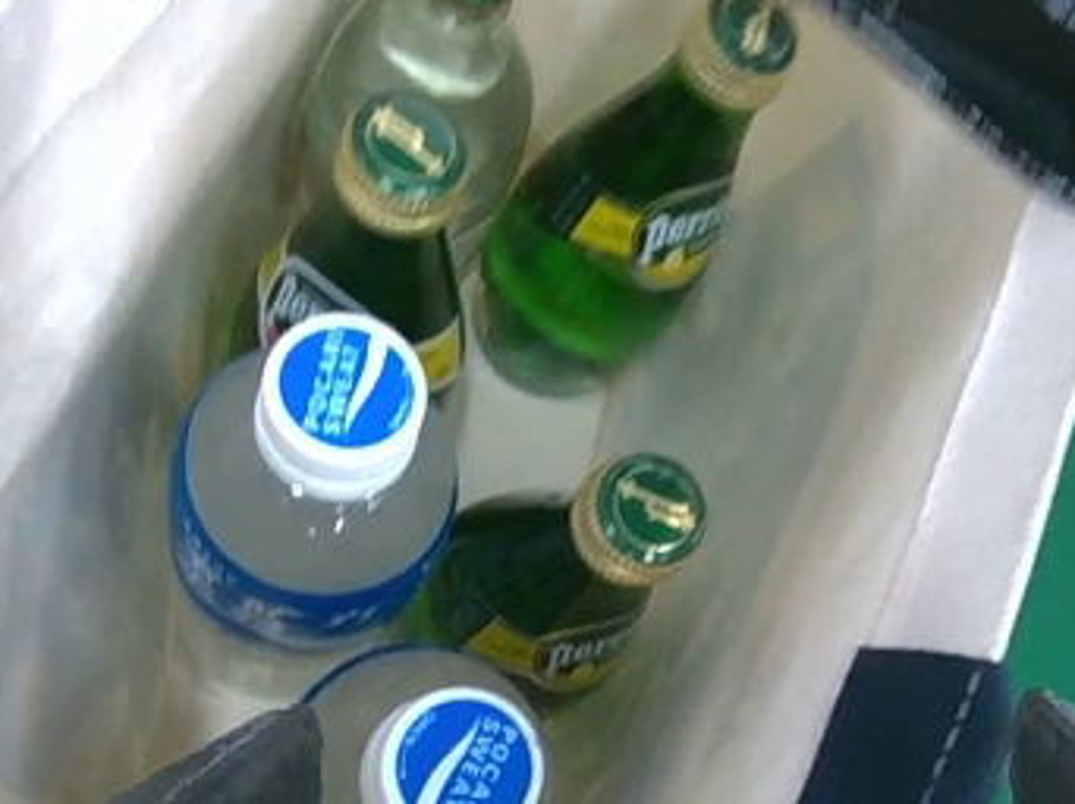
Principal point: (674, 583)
1. Estimate where the blue label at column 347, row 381 is relative to the camera in 3D, returning x, y, z in m with axes x right, y up, z backward.
(-0.060, 0.037, -0.226)
